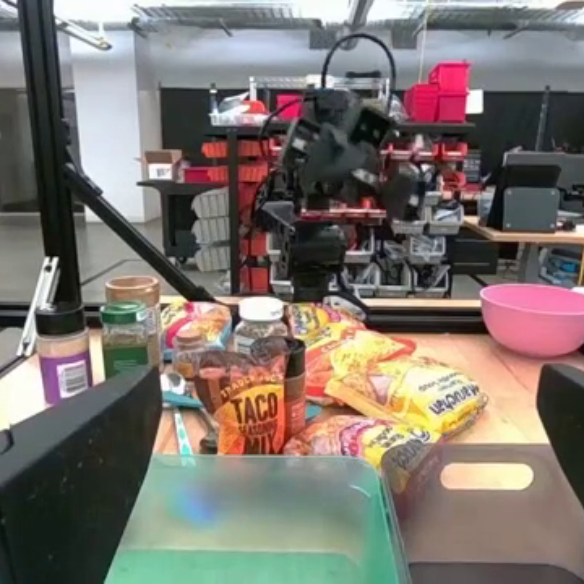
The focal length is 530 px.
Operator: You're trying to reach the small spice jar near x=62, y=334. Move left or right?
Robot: left
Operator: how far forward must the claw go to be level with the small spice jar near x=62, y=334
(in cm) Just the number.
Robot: 34.5
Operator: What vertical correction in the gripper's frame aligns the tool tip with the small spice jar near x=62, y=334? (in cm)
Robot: 15.0 down
